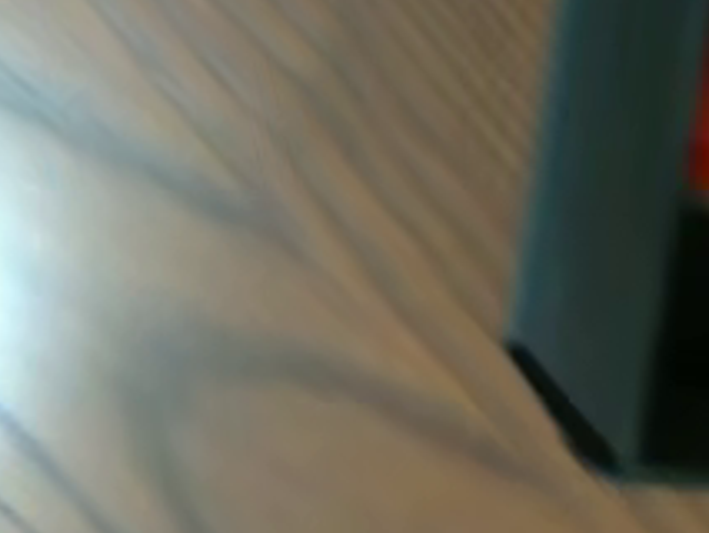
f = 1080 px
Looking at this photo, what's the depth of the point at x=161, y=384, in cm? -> Close to 24.6 cm.
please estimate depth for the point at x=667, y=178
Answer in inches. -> Its depth is about 6.3 in.
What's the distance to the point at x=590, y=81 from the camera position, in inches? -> The depth is 8.4 in.
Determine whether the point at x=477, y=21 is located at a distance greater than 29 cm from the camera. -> no
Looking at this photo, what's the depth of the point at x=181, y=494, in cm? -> 25.2 cm or so.
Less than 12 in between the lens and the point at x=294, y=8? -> yes
